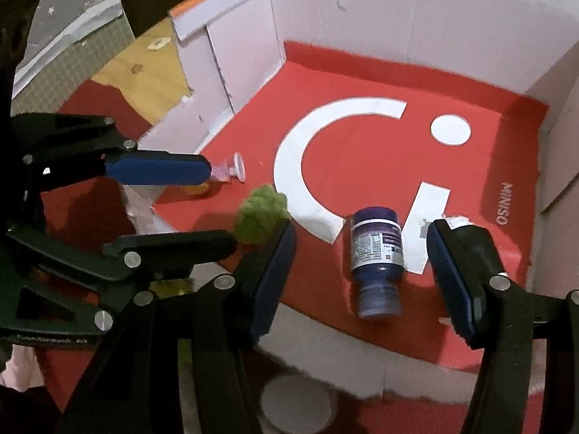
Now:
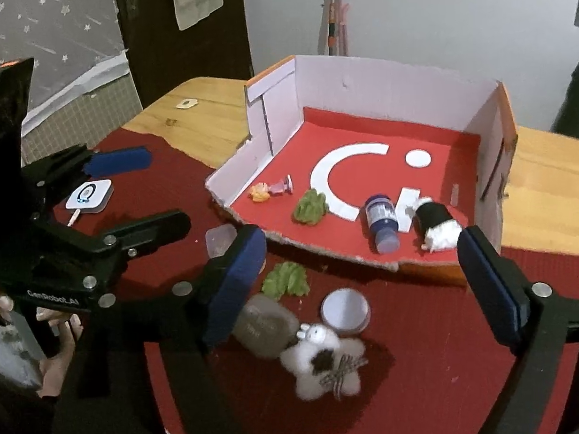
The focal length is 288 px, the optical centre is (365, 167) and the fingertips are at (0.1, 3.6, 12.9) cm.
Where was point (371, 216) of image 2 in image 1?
[357, 251]
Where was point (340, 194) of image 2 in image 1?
[318, 187]
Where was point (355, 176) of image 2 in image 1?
[348, 154]
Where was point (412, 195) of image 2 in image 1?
[435, 197]
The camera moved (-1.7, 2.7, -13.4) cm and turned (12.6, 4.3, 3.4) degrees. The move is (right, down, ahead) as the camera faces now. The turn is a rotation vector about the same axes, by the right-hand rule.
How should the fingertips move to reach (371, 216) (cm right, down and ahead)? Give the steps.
In image 1: (357, 251)
Lens distortion: small
With the camera's turn undone = (357, 251) rotated by (-12.6, -4.3, -3.4) degrees = (341, 327)
Shift in y = 327 - 216 = 111 px
Pixels from centre = 327 - 167 = 160 px
Depth = (focal length * move down - pixels from centre * move ahead) / shift = (288 * 2.7 - 160 * (-13.4)) / 111 = (777.6 - (-2144)) / 111 = 2921.6 / 111 = 26.3 cm
Right of the camera = (x - centre x) * depth / focal length = (371 - 365) * 26.3 / 288 = 0.5 cm
Down from the camera = (y - centre y) * depth / focal length = (216 - 167) * 26.3 / 288 = 4.5 cm
Offset = (right, down, depth) - fingertips = (0.5, 4.5, 26.3) - (0.1, 3.6, 12.9) = (0.4, 0.9, 13.4) cm
Between the fingers? no
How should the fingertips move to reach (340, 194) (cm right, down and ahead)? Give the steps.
In image 1: (318, 187)
Lens distortion: small
With the camera's turn undone = (318, 187) rotated by (-12.6, -4.3, -3.4) degrees = (296, 257)
Shift in y = 257 - 194 = 63 px
Pixels from centre = 257 - 167 = 90 px
Depth = (focal length * move down - pixels from centre * move ahead) / shift = (288 * 2.7 - 90 * (-13.4)) / 63 = (777.6 - (-1206)) / 63 = 1983.6 / 63 = 31.5 cm
Right of the camera = (x - centre x) * depth / focal length = (340 - 365) * 31.5 / 288 = -2.7 cm
Down from the camera = (y - centre y) * depth / focal length = (194 - 167) * 31.5 / 288 = 3.0 cm
Offset = (right, down, depth) - fingertips = (-2.7, 3.0, 31.5) - (0.1, 3.6, 12.9) = (-2.8, -0.6, 18.6) cm
Between the fingers? no
